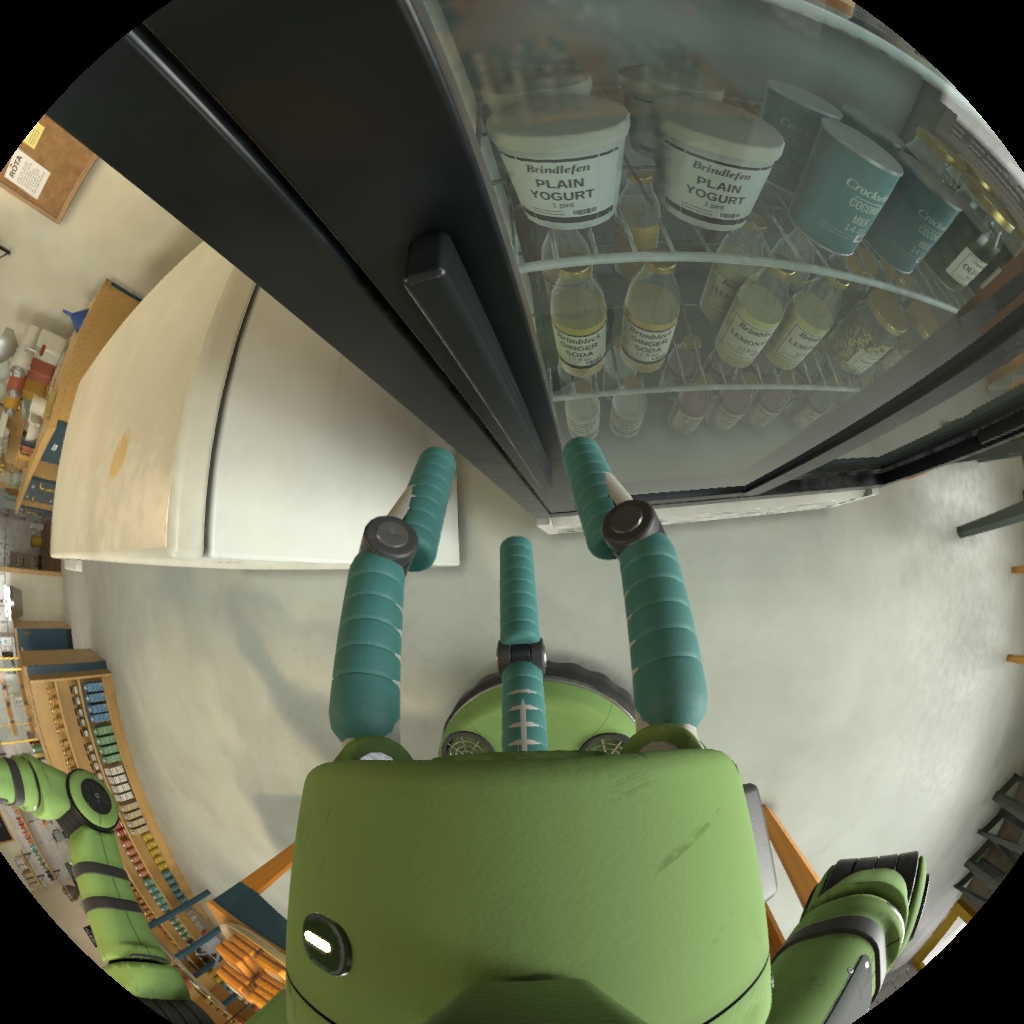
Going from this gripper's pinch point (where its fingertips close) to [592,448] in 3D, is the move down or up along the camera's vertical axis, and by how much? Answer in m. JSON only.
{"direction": "up", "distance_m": 0.020}

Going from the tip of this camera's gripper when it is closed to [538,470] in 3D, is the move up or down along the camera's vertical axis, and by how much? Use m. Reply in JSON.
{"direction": "up", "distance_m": 0.034}

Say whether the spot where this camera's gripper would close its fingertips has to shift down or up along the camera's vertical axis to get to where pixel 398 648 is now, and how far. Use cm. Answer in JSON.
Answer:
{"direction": "down", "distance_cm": 2.9}

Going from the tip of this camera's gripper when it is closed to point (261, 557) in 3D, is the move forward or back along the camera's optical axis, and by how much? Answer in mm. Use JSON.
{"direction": "forward", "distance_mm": 229}

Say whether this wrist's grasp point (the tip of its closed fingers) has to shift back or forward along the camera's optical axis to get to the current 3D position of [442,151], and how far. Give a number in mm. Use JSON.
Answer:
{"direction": "back", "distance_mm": 69}

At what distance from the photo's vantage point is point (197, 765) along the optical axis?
4.022 ft

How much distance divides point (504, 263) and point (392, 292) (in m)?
0.043

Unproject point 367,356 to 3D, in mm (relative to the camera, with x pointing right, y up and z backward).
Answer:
(-68, 73, -154)

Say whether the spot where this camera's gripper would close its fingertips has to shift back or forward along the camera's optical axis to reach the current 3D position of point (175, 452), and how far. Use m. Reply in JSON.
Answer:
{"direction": "forward", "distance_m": 0.123}

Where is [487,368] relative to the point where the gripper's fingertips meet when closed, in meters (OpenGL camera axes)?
(-0.010, 0.057, -0.011)

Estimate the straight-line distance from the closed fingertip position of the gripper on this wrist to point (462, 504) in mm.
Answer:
967

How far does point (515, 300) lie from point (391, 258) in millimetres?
51

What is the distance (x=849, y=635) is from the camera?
77.5 centimetres

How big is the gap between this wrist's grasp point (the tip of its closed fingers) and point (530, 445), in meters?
0.121

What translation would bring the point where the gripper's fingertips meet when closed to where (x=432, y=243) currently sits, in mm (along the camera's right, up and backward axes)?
(-24, 79, 41)

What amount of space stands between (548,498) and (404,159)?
1.660 feet

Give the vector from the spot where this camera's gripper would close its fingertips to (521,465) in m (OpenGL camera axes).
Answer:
(0.009, 0.046, -0.238)

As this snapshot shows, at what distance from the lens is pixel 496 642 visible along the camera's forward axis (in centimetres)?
100.9

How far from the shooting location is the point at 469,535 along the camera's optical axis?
1.068 metres

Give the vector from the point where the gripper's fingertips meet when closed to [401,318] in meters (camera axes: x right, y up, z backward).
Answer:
(-0.047, 0.082, -0.009)
